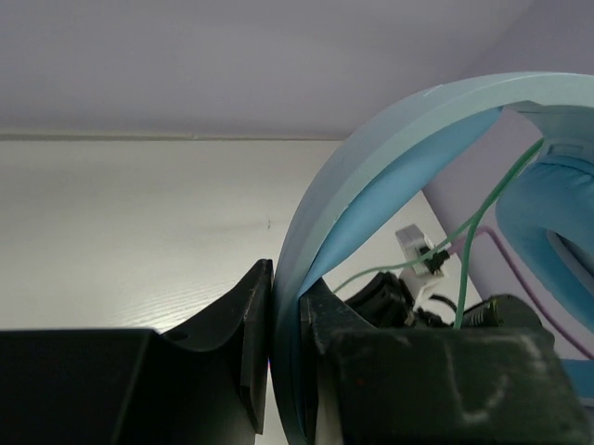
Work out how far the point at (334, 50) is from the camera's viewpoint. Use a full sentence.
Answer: Looking through the camera, the point at (334, 50) is about 24.1 inches away.
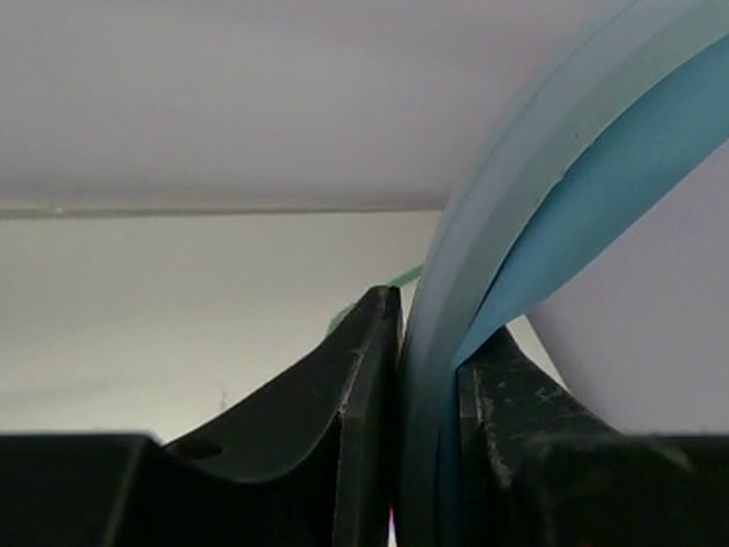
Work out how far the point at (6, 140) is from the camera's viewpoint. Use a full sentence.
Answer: Looking through the camera, the point at (6, 140) is about 23.7 inches away.
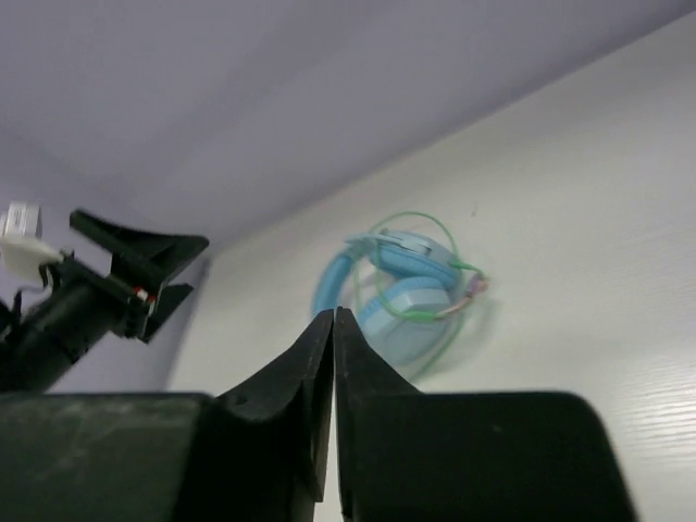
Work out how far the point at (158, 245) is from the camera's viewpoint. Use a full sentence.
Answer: Looking through the camera, the point at (158, 245) is about 15.9 inches away.
